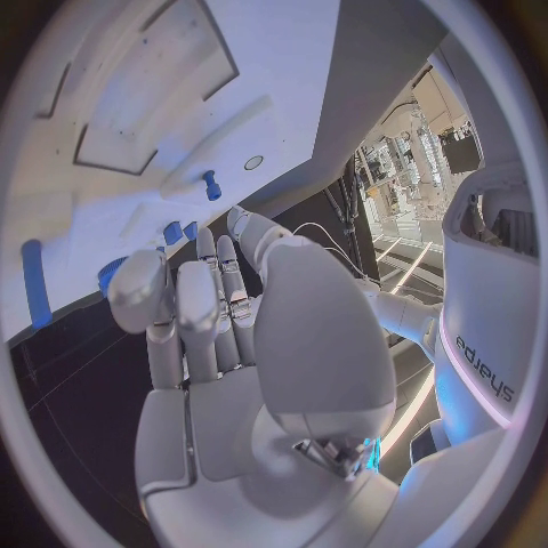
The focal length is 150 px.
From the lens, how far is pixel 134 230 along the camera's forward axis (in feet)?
0.407

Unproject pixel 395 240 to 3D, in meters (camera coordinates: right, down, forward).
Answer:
(3.424, -0.722, 3.299)

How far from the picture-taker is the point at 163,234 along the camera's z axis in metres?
0.176

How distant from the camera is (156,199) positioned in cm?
10.9

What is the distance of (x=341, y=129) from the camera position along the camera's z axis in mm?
168

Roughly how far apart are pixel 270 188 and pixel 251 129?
18.3 cm

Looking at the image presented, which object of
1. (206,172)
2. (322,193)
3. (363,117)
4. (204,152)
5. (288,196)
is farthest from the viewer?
(322,193)

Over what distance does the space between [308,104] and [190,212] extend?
0.163m

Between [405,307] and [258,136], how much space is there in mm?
492

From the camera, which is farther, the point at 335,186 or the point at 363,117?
the point at 335,186

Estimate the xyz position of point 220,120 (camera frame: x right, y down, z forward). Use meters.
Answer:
(-0.030, -0.078, 0.076)

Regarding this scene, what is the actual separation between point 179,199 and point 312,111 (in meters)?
0.147

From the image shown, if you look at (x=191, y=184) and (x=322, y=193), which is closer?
(x=191, y=184)

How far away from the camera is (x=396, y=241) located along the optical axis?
3263 millimetres

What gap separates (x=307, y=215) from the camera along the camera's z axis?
65.0 centimetres

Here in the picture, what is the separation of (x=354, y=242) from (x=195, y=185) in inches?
26.45

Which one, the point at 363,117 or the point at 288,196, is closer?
the point at 363,117

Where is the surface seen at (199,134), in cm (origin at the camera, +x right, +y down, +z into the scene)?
(-4.4, -7.1, 7.6)

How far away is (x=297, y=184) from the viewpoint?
1.132 feet

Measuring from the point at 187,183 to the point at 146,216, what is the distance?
0.171ft

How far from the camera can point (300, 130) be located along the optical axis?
0.137m

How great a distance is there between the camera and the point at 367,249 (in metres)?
1.243

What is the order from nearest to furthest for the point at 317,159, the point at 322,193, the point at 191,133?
the point at 191,133 < the point at 317,159 < the point at 322,193
